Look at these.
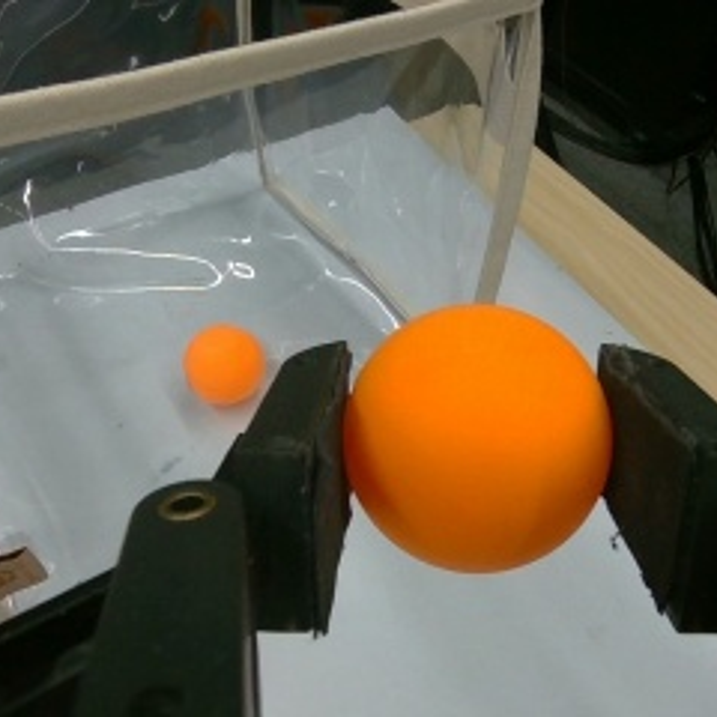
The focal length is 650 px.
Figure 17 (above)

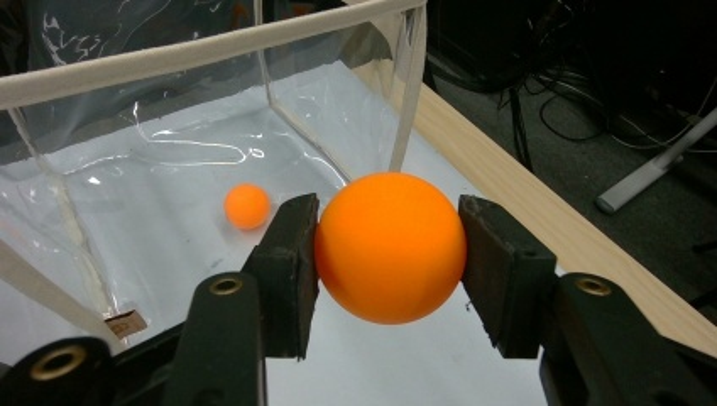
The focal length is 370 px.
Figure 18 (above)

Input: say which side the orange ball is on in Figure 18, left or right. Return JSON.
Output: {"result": "left"}
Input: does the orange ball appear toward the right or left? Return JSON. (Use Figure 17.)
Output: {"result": "left"}
